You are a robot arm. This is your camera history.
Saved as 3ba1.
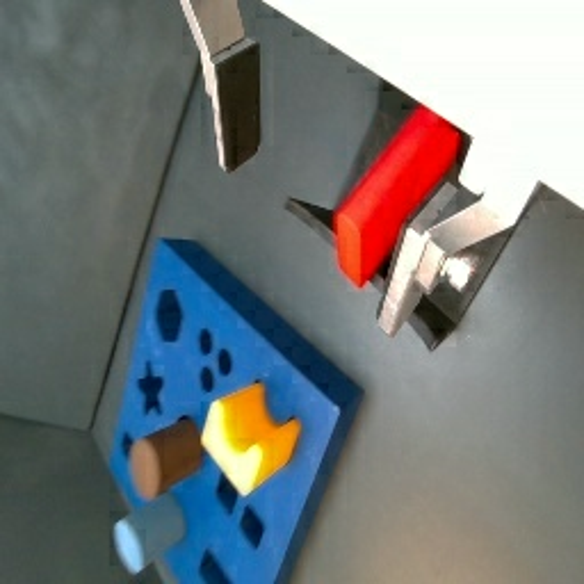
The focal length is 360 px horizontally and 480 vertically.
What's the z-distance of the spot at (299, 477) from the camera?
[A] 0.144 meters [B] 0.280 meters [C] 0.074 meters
B

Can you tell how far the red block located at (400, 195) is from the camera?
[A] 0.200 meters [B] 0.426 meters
A

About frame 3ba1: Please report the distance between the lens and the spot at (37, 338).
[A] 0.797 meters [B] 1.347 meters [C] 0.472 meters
C

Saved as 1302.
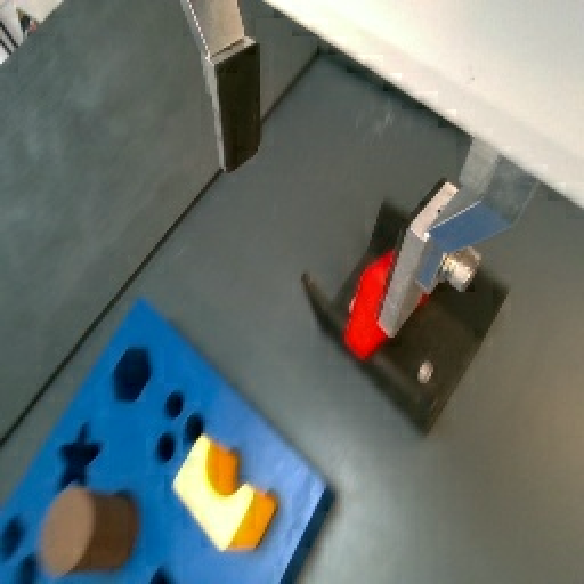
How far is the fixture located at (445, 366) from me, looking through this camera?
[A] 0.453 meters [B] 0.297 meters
B

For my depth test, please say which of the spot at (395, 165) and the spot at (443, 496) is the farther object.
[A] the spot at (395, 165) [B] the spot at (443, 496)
A

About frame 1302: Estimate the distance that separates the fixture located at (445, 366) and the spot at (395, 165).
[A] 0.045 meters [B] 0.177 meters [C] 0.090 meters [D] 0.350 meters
B

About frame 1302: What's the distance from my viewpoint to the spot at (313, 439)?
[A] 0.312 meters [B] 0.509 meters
A

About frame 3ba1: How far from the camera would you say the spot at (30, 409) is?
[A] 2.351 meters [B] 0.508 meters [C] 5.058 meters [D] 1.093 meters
B

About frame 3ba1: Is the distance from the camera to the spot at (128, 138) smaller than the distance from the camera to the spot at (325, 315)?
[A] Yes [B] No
B

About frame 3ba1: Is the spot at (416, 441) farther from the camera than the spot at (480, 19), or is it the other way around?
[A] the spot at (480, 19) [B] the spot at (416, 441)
B

